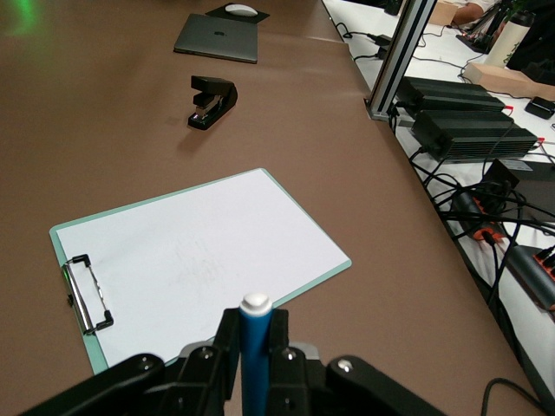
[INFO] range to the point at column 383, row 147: 68 cm
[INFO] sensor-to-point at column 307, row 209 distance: 50 cm
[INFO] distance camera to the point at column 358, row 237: 48 cm
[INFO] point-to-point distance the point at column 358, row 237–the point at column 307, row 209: 8 cm
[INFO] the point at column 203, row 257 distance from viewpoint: 40 cm
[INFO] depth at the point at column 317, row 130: 68 cm
